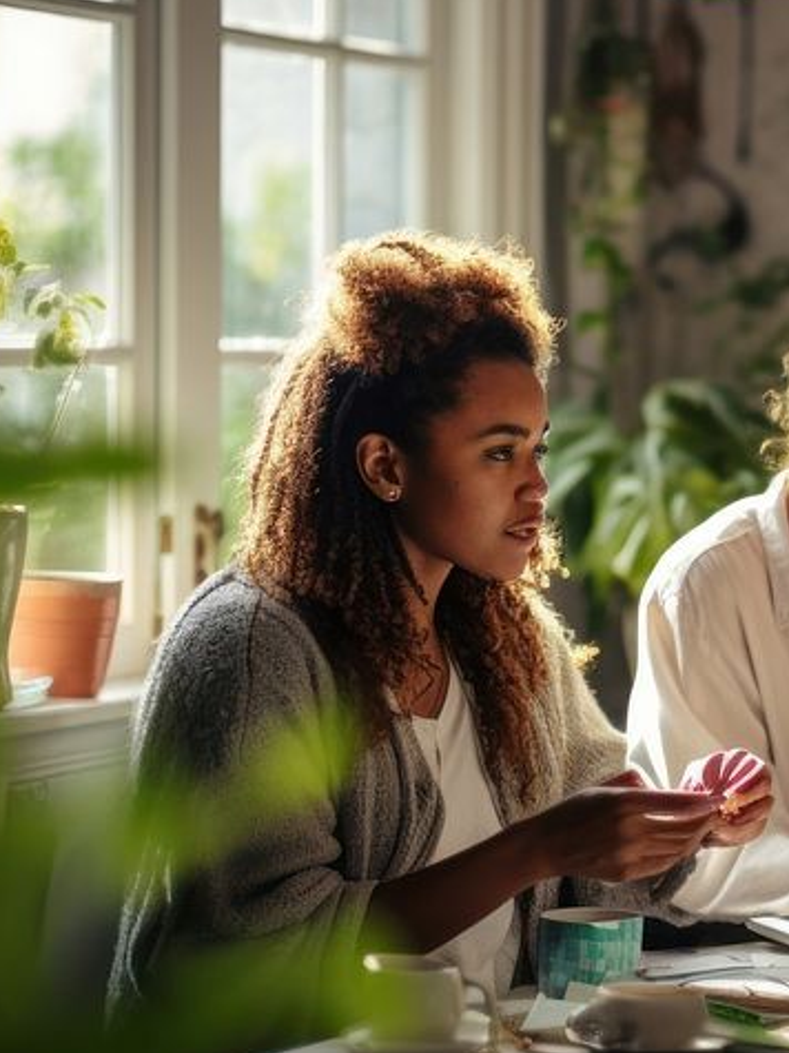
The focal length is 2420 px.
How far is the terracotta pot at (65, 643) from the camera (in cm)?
329.9
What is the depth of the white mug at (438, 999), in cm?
177.1
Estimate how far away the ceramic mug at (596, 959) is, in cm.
204.7
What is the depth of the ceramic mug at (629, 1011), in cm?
177.1
